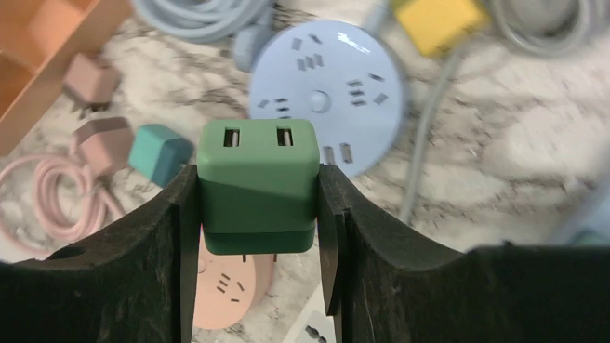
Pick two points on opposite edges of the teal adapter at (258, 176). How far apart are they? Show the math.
True size ≈ 4.8 cm
Endpoints: (258, 120), (258, 253)
Size in pixels = 253 - 120 = 133 px
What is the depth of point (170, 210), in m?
0.098
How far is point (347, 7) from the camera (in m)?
0.284
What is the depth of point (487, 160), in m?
0.254
